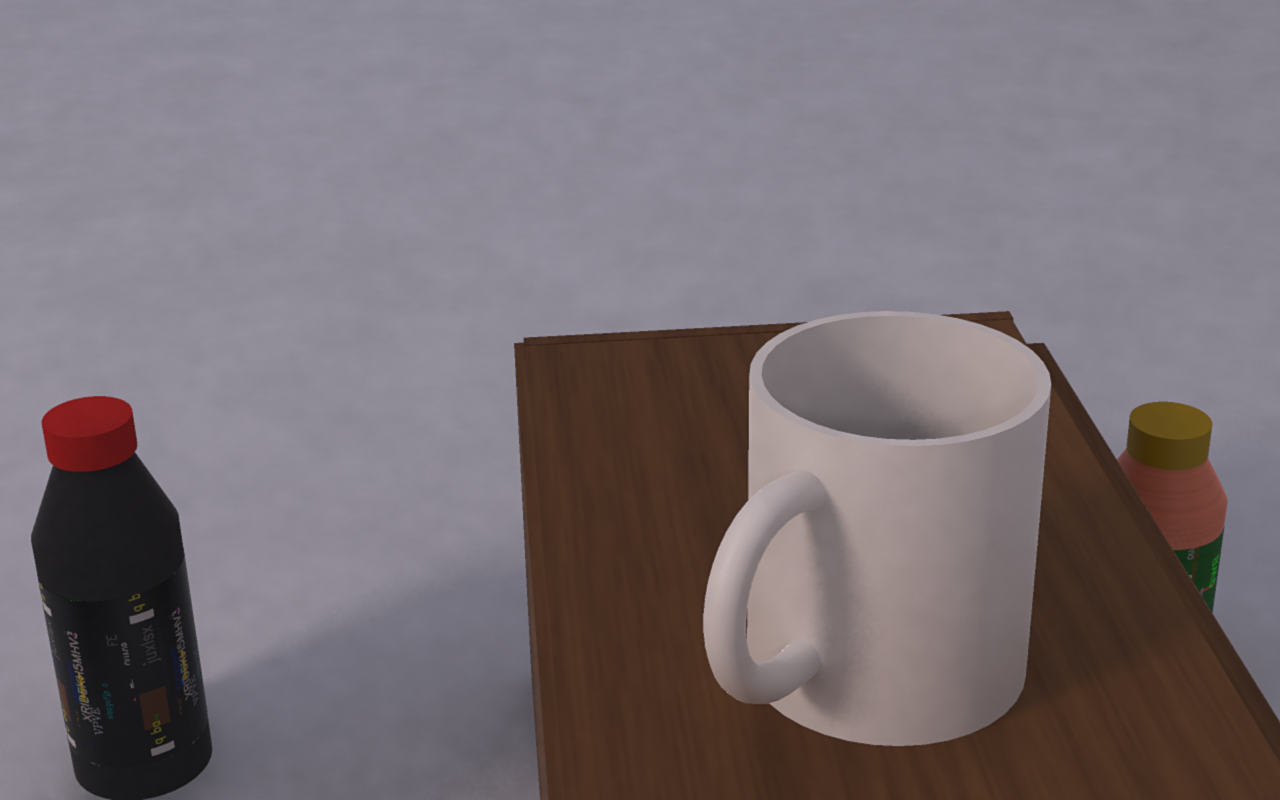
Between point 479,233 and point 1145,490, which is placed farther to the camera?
point 479,233

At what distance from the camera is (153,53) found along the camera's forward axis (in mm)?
1507

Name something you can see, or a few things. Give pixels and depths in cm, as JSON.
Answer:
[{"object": "mug", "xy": [884, 528], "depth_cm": 47.1}]

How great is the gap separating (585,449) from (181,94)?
34.28 inches

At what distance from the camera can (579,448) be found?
2.102 ft

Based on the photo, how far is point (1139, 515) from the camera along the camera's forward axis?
0.613m

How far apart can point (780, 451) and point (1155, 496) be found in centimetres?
30.0

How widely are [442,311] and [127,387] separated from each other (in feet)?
0.574

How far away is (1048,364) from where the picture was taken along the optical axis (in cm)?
70.6

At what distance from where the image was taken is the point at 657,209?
120.9 cm

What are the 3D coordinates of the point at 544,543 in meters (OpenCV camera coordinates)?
(-0.028, 0.043, 0.589)

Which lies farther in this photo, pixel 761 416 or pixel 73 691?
pixel 73 691

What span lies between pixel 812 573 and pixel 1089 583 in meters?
0.117

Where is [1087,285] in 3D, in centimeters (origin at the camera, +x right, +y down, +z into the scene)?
(24.8, -6.3, 109.8)

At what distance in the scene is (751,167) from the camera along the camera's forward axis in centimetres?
126.9

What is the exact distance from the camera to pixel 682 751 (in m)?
0.499

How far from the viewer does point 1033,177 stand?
1.245 m

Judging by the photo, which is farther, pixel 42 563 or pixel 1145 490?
pixel 1145 490
